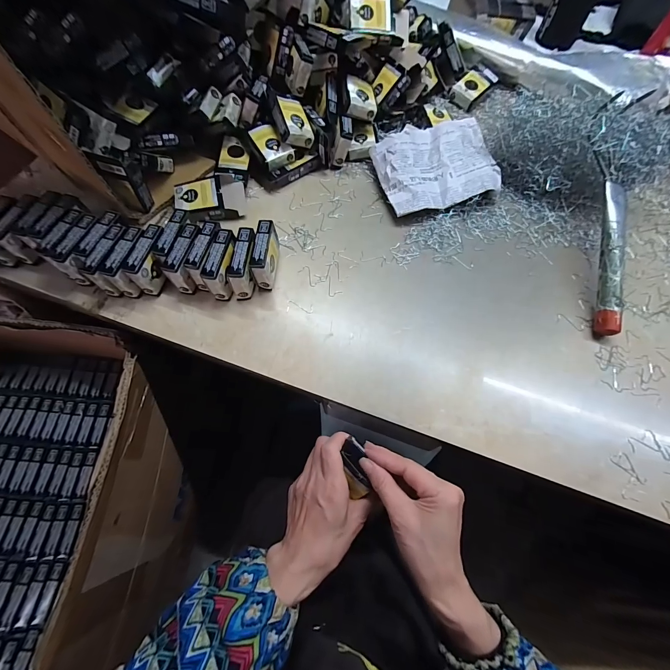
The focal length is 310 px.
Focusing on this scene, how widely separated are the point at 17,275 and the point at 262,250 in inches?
13.50

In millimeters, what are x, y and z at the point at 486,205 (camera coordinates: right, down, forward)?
(240, -204, 496)

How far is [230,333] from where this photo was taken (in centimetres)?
40.0

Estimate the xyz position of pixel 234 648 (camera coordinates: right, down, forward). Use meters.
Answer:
(-0.080, 0.250, 0.250)

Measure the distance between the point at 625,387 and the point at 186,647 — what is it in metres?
0.530

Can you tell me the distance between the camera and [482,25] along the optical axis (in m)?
0.611

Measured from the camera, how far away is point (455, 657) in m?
0.257

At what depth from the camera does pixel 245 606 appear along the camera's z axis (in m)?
0.266

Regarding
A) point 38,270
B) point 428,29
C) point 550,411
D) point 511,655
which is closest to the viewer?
point 511,655

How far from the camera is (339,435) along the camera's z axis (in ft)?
1.074

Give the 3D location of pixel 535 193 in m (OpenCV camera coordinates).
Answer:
(0.313, -0.220, 0.488)

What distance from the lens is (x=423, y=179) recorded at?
484mm

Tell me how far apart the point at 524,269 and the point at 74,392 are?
0.745 meters

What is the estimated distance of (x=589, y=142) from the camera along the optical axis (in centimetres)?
43.3

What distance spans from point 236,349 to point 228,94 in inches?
15.30

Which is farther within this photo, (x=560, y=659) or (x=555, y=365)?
(x=560, y=659)

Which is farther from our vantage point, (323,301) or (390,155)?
(390,155)

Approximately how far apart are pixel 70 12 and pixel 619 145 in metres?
0.684

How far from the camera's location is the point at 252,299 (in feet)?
1.375

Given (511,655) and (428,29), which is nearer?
(511,655)

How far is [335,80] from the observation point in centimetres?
49.4

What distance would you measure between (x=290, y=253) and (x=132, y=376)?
10.83 inches

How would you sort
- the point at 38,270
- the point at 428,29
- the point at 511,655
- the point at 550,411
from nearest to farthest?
the point at 511,655
the point at 550,411
the point at 38,270
the point at 428,29
